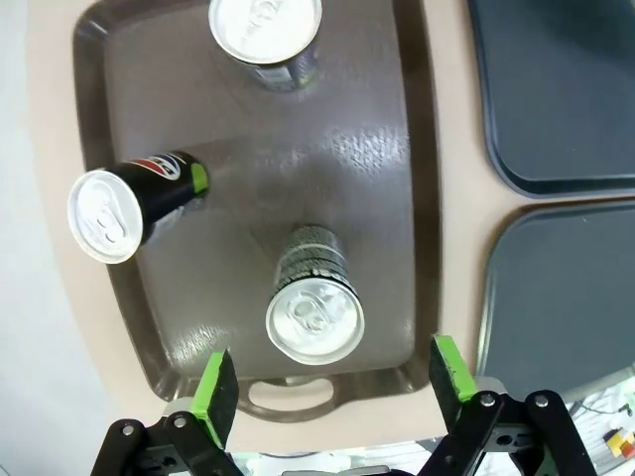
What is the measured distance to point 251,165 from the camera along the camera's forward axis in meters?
0.28

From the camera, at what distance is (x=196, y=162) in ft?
0.89

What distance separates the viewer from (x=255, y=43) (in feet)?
0.48

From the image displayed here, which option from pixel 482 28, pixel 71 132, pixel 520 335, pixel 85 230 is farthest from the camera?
pixel 520 335

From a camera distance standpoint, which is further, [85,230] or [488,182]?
[488,182]

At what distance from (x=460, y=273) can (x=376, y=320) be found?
0.09 meters

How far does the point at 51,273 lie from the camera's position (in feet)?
1.03

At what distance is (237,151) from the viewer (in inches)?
10.88

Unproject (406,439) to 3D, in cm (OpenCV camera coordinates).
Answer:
(10.6, 23.5, 37.6)

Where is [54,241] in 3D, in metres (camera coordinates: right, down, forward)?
(-0.269, -0.001, 0.299)

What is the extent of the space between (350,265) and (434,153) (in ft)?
0.38

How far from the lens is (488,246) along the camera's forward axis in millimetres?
304

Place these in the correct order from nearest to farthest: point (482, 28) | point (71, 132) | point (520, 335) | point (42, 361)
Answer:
point (482, 28), point (71, 132), point (520, 335), point (42, 361)

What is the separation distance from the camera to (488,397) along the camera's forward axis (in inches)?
3.55

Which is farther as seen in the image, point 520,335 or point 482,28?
point 520,335

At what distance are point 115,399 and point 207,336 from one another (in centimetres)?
17.7

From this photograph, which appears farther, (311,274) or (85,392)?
(85,392)

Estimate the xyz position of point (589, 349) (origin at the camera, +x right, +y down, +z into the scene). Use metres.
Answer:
(0.342, 0.134, 0.345)

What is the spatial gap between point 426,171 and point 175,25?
240 millimetres

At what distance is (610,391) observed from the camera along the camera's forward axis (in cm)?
56.8

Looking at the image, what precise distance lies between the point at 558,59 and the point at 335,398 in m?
0.39

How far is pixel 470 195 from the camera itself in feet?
0.95

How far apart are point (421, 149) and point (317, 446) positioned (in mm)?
342
